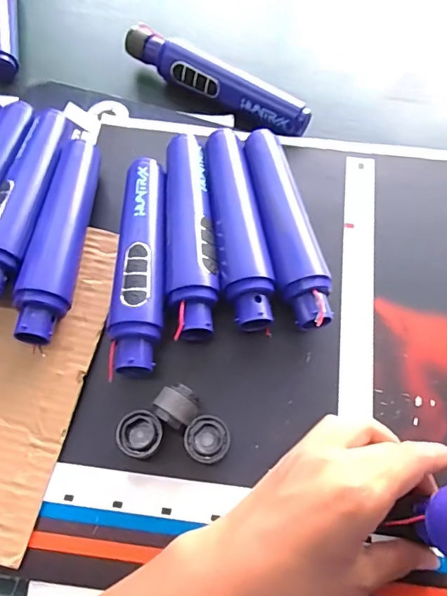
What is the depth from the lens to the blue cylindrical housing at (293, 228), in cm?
36.6
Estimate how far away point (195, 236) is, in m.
0.347
